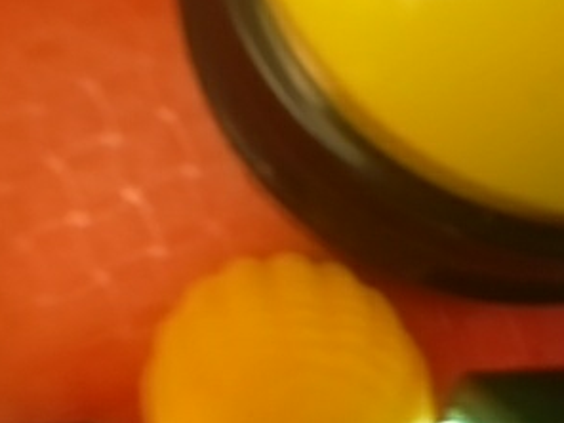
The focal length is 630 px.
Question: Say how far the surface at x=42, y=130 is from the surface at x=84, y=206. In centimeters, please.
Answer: 1.2 centimeters

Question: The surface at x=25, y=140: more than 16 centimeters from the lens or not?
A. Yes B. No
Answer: B

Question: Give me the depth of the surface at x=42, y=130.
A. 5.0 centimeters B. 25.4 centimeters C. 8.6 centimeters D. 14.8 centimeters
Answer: C

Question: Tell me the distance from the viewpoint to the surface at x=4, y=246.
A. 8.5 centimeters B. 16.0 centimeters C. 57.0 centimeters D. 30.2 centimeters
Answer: A

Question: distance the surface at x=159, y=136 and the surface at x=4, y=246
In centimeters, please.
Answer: 2.6 centimeters

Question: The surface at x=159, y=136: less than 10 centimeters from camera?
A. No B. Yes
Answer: B

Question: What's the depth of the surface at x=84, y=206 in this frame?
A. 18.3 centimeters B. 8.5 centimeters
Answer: B

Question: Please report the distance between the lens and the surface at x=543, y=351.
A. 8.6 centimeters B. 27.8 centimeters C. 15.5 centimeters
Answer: A

